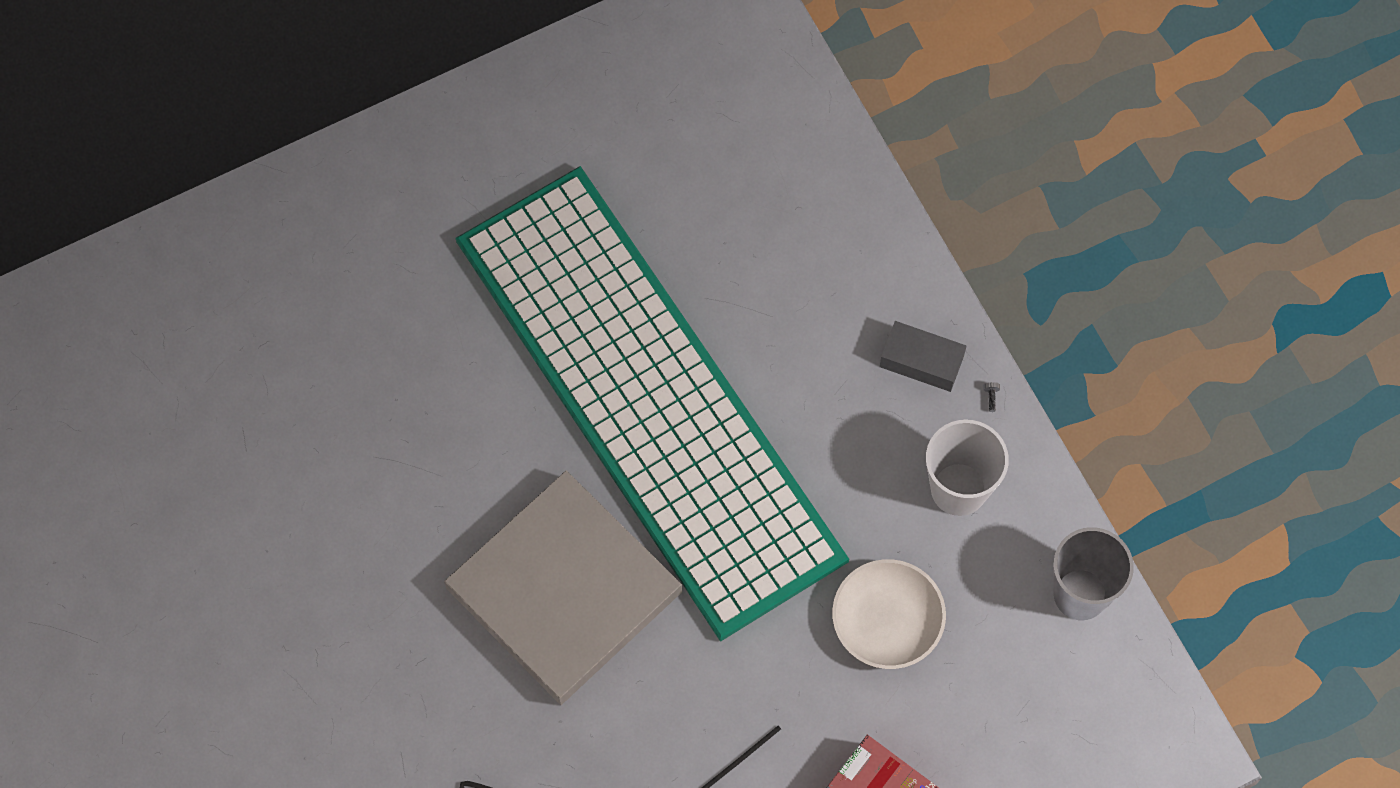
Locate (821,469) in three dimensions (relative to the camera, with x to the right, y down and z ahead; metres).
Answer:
(0.105, 0.065, 2.445)

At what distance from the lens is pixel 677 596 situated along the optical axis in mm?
2405

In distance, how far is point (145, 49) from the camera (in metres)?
2.288

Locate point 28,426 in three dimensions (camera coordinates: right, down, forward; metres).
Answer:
(-0.582, 0.028, 2.459)

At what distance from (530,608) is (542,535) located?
65 mm

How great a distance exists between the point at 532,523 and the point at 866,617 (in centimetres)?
29.4

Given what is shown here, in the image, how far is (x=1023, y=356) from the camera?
10.593ft

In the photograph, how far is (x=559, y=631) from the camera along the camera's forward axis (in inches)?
93.31

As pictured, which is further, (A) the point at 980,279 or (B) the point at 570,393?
(A) the point at 980,279

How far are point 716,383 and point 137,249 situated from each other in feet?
1.741

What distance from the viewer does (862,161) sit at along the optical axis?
254.5 cm

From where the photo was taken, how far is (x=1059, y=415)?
3204mm

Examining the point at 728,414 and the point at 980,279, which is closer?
the point at 728,414

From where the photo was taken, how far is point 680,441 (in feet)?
8.002

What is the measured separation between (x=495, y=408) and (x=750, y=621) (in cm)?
29.3

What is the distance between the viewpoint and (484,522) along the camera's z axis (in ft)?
7.968

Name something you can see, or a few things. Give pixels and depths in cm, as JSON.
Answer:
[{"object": "cup", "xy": [965, 465], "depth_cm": 244.2}, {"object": "box", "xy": [563, 587], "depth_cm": 238.3}]
